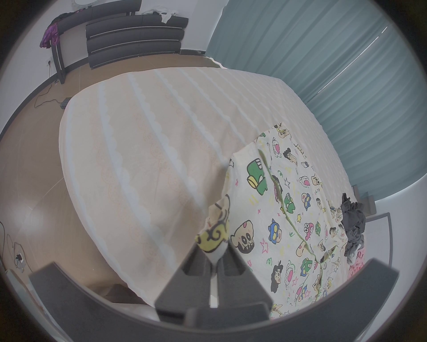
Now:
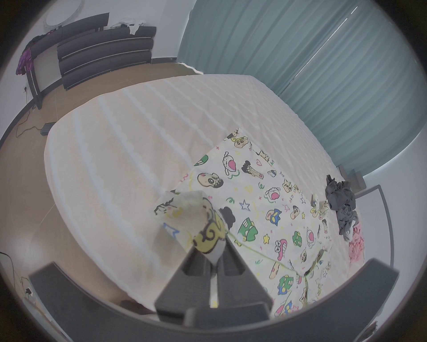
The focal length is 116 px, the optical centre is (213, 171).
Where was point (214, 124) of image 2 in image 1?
[246, 120]
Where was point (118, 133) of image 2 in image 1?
[146, 111]
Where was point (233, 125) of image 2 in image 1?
[264, 125]
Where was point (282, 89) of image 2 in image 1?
[309, 97]
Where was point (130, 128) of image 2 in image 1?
[160, 108]
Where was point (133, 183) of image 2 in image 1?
[157, 166]
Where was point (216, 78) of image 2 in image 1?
[248, 75]
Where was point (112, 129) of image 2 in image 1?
[140, 106]
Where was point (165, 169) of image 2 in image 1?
[194, 157]
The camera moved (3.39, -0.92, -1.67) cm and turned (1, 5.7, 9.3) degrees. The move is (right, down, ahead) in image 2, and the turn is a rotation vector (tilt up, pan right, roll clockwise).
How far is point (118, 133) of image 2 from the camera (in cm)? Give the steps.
In image 1: (146, 111)
Lens distortion: too large to triangulate
Estimated depth ≈ 18.6 cm
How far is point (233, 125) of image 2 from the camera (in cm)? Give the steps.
In image 1: (264, 125)
Lens distortion: too large to triangulate
Estimated depth ≈ 34.7 cm
